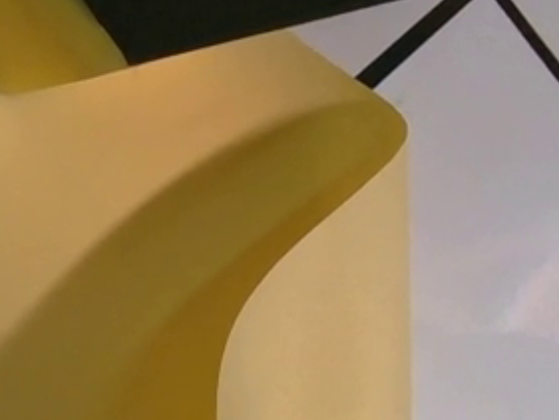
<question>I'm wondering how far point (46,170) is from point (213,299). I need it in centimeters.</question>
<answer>Somewhere around 3.3 centimeters.</answer>
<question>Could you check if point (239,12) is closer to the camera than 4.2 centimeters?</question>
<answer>No.</answer>
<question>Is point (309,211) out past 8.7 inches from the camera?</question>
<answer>No.</answer>
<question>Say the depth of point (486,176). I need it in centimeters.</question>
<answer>Depth: 15.8 centimeters.</answer>
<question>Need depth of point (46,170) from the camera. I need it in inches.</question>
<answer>Looks like 4.7 inches.</answer>
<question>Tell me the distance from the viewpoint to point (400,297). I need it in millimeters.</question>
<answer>Around 141 millimeters.</answer>
